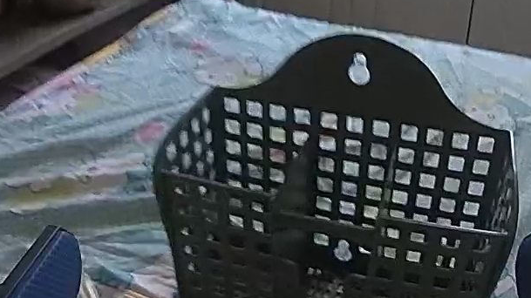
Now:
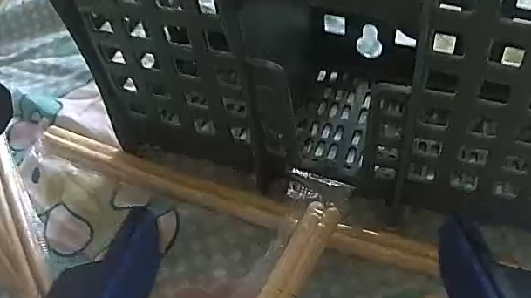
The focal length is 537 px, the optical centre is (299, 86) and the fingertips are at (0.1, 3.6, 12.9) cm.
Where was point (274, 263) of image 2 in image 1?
out of view
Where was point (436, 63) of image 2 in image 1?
[380, 263]
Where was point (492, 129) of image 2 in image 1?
out of view
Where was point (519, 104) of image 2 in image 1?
[426, 284]
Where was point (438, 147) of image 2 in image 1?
out of view
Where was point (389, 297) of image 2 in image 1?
out of view
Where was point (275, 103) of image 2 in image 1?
[289, 285]
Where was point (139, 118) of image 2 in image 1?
[196, 289]
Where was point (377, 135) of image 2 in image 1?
out of view
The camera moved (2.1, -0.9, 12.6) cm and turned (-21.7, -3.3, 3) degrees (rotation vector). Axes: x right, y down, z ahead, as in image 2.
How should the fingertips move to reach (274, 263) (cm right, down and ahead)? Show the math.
Same point in image 1: out of view, so can't triangulate
Depth ≈ 17.3 cm
Right of the camera ≈ -0.8 cm
Down from the camera ≈ 5.9 cm
Offset = (right, down, depth) − fingertips = (-0.8, 5.9, 17.3) − (0.1, 3.6, 12.9) = (-0.9, 2.3, 4.4) cm
Between the fingers? no
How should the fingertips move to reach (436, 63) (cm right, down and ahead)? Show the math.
Same point in image 1: (380, 263)
Lens distortion: too large to triangulate
Depth ≈ 12.6 cm
Right of the camera = (x − centre x) × depth / focal length = (436 − 299) × 12.6 / 537 = 3.2 cm
Down from the camera = (y − centre y) × depth / focal length = (63 − 86) × 12.6 / 537 = -0.5 cm
Offset = (right, down, depth) − fingertips = (3.2, -0.5, 12.6) − (0.1, 3.6, 12.9) = (3.1, -4.1, -0.3) cm
Between the fingers? no
